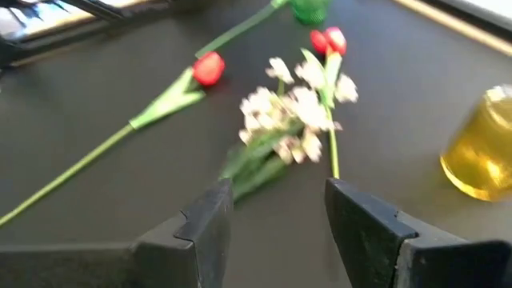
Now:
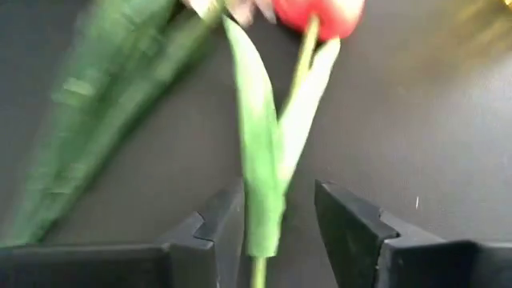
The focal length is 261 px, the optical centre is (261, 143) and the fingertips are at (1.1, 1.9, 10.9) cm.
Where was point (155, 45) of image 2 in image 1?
[257, 167]
